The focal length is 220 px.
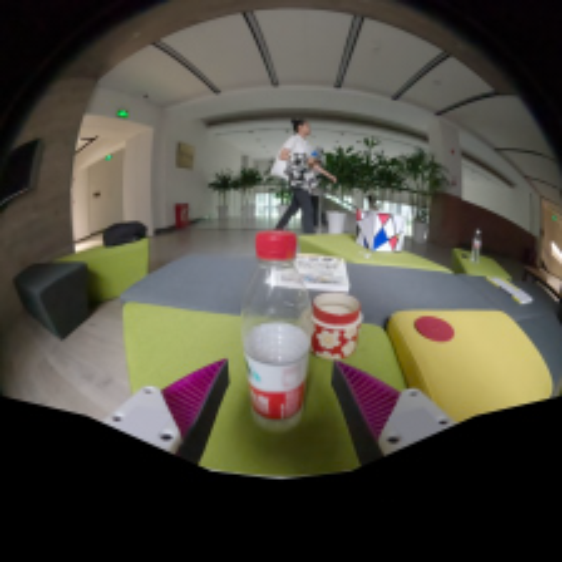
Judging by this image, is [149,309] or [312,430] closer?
[312,430]

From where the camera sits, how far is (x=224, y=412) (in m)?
0.24

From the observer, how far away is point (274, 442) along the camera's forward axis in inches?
8.00

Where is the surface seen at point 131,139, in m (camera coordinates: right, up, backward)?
(-3.309, 3.116, -3.135)

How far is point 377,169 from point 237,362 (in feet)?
13.61

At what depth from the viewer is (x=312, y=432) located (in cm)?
21.7

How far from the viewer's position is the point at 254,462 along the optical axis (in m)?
0.17

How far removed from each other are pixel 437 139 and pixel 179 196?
617.3 cm

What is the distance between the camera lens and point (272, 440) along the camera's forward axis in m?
0.21

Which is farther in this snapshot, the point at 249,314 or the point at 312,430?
the point at 312,430

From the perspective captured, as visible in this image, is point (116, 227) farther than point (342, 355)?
Yes

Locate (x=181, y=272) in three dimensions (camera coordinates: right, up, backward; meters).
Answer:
(-0.368, 0.030, -0.756)

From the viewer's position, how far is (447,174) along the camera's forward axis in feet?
10.38

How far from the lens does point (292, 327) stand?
173mm

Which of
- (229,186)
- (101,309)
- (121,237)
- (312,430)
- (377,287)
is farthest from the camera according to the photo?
(229,186)

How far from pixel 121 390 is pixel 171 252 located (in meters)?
2.53

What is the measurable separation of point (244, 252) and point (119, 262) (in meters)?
1.70

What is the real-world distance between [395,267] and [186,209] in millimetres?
5167

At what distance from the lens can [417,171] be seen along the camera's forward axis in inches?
125.39

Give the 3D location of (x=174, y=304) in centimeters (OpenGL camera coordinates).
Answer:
(-27.6, -6.3, -51.7)

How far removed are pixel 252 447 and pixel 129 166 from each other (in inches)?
208.87

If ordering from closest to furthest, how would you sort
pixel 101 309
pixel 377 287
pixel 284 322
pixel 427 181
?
1. pixel 284 322
2. pixel 377 287
3. pixel 101 309
4. pixel 427 181

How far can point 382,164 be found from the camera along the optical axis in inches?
131.15
